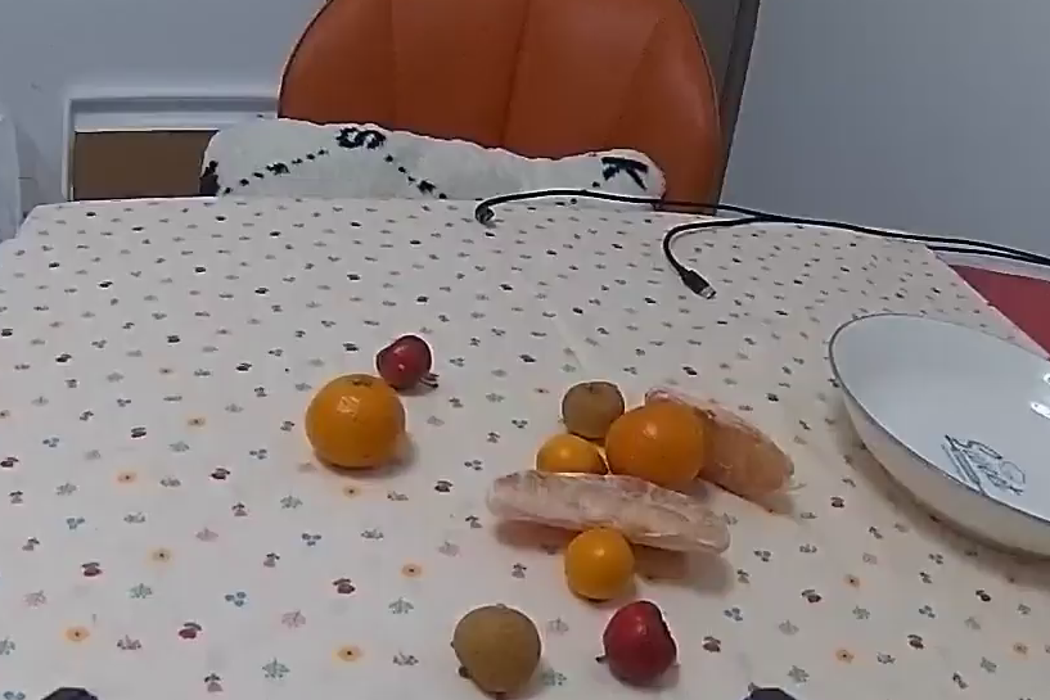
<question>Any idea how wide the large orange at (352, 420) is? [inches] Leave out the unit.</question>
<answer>1.6</answer>
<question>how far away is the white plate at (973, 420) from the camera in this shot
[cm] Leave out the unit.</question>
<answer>47.8</answer>
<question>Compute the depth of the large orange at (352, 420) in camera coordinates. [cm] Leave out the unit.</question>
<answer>37.8</answer>
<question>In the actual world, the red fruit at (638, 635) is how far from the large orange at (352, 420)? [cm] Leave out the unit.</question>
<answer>14.4</answer>
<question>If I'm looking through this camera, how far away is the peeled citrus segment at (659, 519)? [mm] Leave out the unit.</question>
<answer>342</answer>
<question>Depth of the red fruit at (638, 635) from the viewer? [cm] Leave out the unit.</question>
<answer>30.1</answer>
